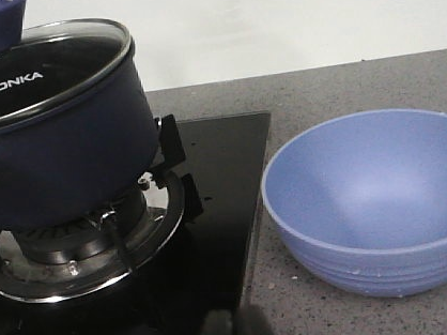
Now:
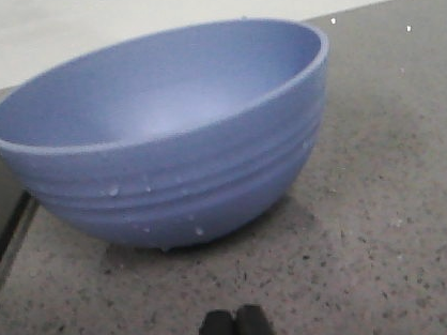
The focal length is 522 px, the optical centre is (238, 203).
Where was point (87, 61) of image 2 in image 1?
[315, 133]
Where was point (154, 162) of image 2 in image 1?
[388, 265]
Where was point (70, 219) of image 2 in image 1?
[314, 272]
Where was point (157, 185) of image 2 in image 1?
[385, 275]
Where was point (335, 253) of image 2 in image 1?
out of view
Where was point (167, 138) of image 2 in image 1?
[401, 255]
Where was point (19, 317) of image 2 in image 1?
[268, 320]
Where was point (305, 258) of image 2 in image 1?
out of view
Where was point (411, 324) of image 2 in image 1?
out of view
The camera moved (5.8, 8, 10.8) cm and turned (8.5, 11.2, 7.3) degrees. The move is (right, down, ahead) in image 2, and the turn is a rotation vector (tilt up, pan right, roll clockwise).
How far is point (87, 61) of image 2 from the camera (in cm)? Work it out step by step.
Match in image 1: (315, 133)
Lens distortion: small
With the camera's turn undone = (315, 133) rotated by (-8.5, -11.2, -7.3) degrees = (208, 209)
Shift in y = 209 - 61 = 148 px
Pixels from centre = 209 - 203 = 6 px
Depth = (focal length · move down - pixels from centre · move ahead) / shift = (522 · 8 - 6 · 10.8) / 148 = (4176 - 64.8) / 148 = 4111.2 / 148 = 27.8 cm
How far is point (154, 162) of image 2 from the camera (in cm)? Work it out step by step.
Match in image 1: (388, 265)
Lens distortion: small
With the camera's turn undone = (388, 265) rotated by (-8.5, -11.2, -7.3) degrees = (296, 328)
Shift in y = 328 - 162 = 166 px
Pixels from centre = 328 - 203 = 125 px
Depth = (focal length · move down - pixels from centre · move ahead) / shift = (522 · 8 - 125 · 10.8) / 166 = (4176 - 1350) / 166 = 2826 / 166 = 17.0 cm
